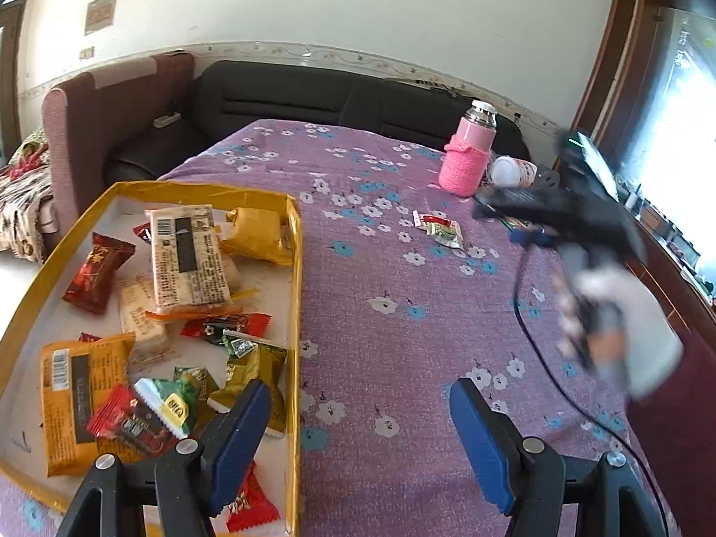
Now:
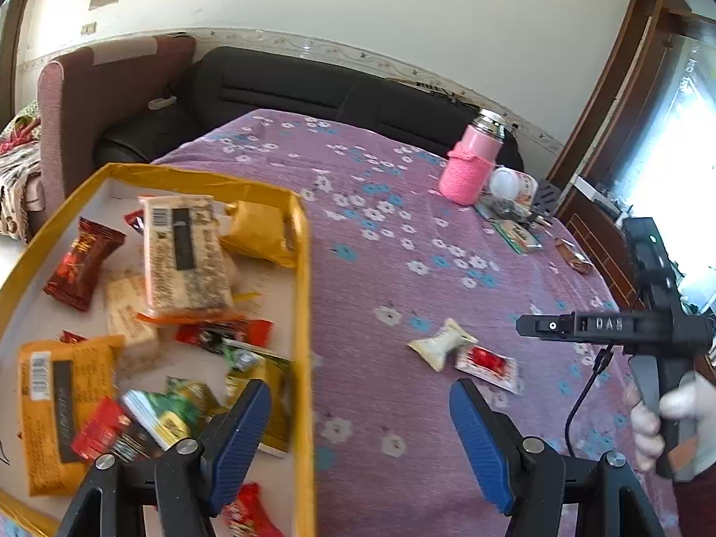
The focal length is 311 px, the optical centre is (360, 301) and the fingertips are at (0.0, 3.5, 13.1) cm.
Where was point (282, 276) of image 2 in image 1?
[280, 274]
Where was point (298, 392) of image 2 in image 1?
[291, 379]
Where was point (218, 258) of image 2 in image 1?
[217, 259]
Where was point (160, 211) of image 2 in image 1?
[164, 222]
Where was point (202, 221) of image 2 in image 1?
[203, 228]
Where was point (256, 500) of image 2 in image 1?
[253, 476]
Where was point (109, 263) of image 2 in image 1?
[122, 271]
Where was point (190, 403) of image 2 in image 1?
[191, 384]
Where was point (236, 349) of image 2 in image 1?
[234, 339]
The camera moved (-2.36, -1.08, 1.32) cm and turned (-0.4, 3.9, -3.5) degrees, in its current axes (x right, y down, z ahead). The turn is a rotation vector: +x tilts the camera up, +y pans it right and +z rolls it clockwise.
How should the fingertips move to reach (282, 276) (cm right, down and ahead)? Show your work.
Same point in image 1: (280, 274)
Lens distortion: small
Without the rotation = (280, 274) rotated by (0.4, -3.9, 3.5) degrees = (259, 266)
Parallax in x = 259 - 282 = -23 px
Pixels from centre = 259 - 360 = -101 px
Depth = (focal length * move right - pixels from centre * move ahead) / parallax = (311 * (-2.36) - (-101) * 1.32) / (-23) = (-733.96 - (-133.32)) / (-23) = -600.64 / (-23) = 26.1 cm
Right of the camera ~ -6.7 cm
Down from the camera ~ -2.2 cm
From the fingertips = (right, down, depth) - fingertips = (-6.7, -2.2, 26.1) - (0.0, 3.5, 13.1) = (-6.7, -5.7, 13.0) cm
Is that point where the fingertips would close? no
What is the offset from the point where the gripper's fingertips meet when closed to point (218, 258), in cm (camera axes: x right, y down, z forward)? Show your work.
Same point in image 1: (217, 259)
Lens distortion: small
Without the rotation = (217, 259) rotated by (0.4, -3.9, 3.5) degrees = (193, 246)
Parallax in x = 193 - 218 = -25 px
Pixels from centre = 193 - 360 = -167 px
Depth = (focal length * move right - pixels from centre * move ahead) / parallax = (311 * (-2.36) - (-167) * 1.32) / (-25) = (-733.96 - (-220.44)) / (-25) = -513.52 / (-25) = 20.5 cm
Right of the camera ~ -10.2 cm
Down from the camera ~ -3.1 cm
From the fingertips = (right, down, depth) - fingertips = (-10.2, -3.1, 20.5) - (0.0, 3.5, 13.1) = (-10.2, -6.6, 7.4) cm
Is that point where the fingertips would close? no
